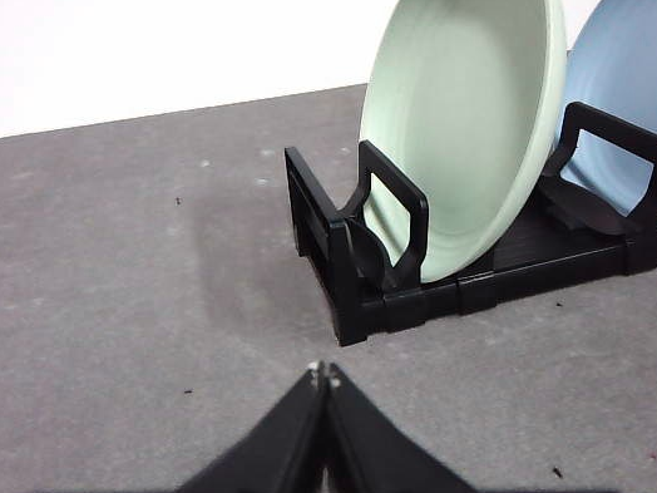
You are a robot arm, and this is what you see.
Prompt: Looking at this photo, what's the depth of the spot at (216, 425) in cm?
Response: 27.8 cm.

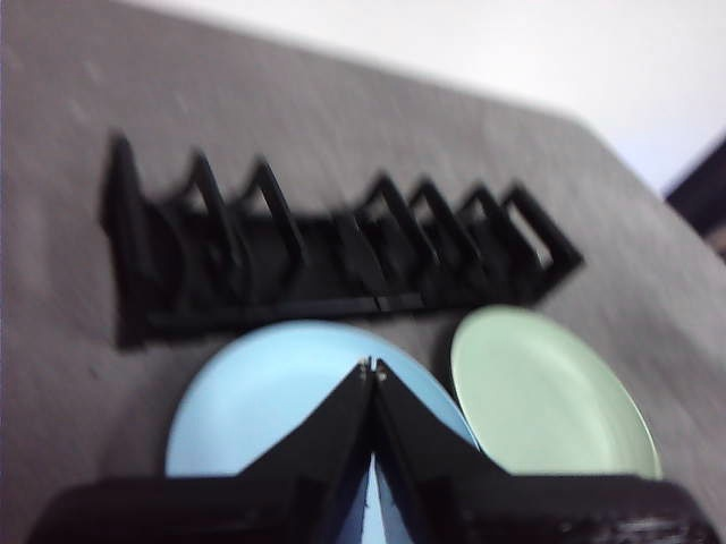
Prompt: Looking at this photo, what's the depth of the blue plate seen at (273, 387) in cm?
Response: 34.4 cm.

